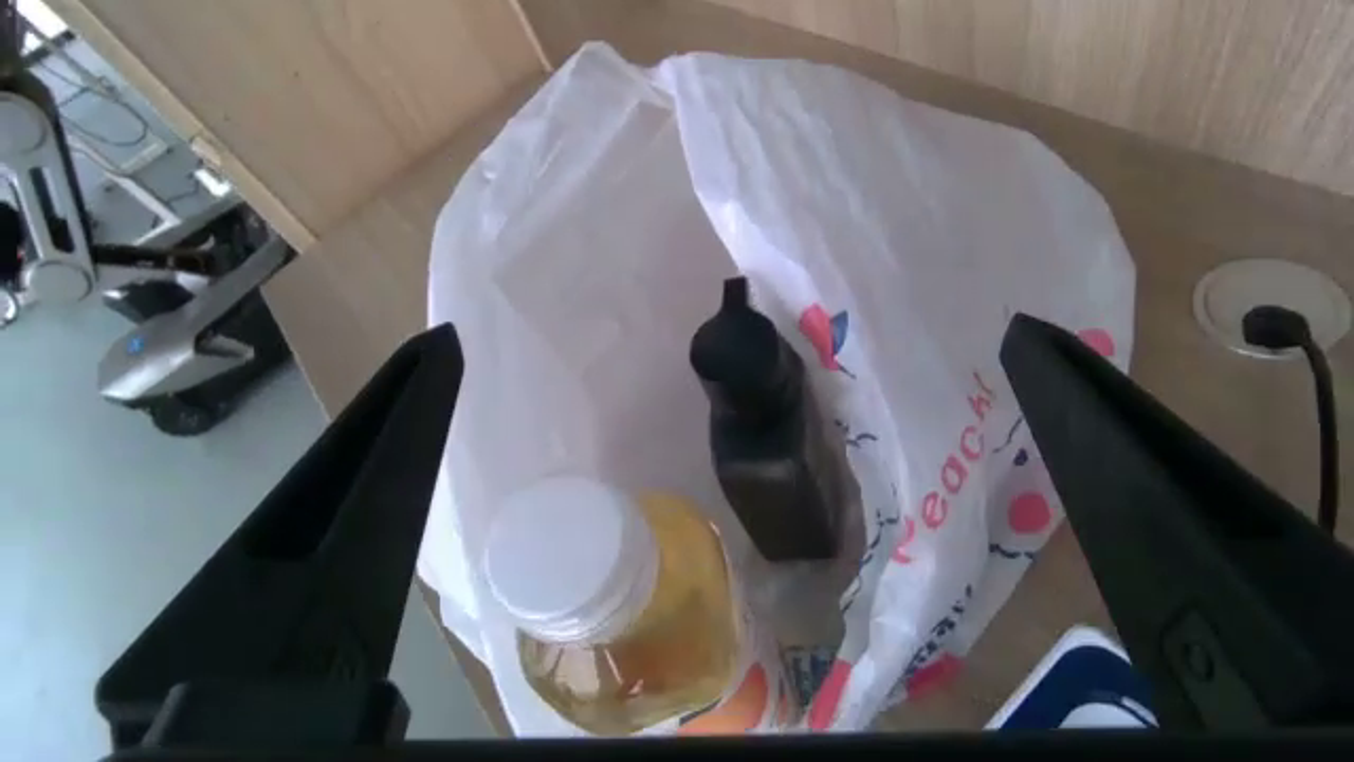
Prompt: Would you say the round lid at (x=572, y=547) is narrower than 0.03 meters?
Response: No.

Prompt: Does the bottle at (x=777, y=473) come in wider than 0.017 meters?
Response: Yes.

Prompt: Direction check: does moving the round lid at (x=572, y=547) to the bottle at (x=777, y=473) mean going left or right in the image?
Response: Right.

Prompt: In camera depth, does carrying the round lid at (x=572, y=547) to the bottle at (x=777, y=473) take it farther from the lens or closer to the lens?
Response: Farther.

